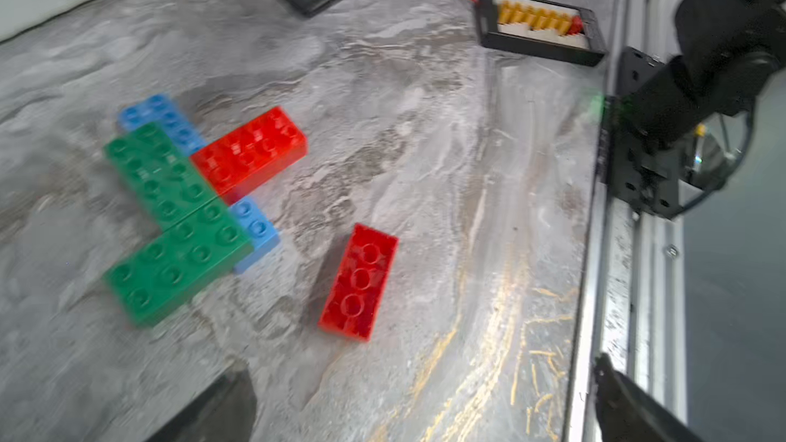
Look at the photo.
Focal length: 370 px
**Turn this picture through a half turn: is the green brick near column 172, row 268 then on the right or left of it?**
Right

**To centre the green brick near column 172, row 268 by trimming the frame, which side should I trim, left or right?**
Right

